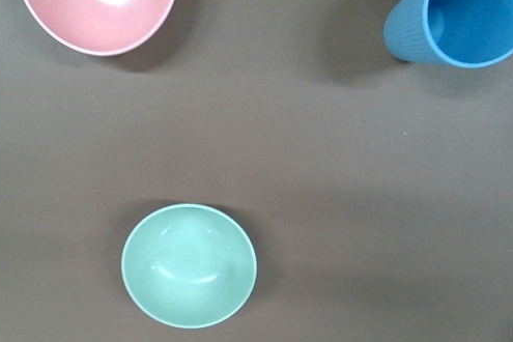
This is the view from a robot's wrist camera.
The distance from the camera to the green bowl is 45.4 cm.
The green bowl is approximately 14.0 cm in width.
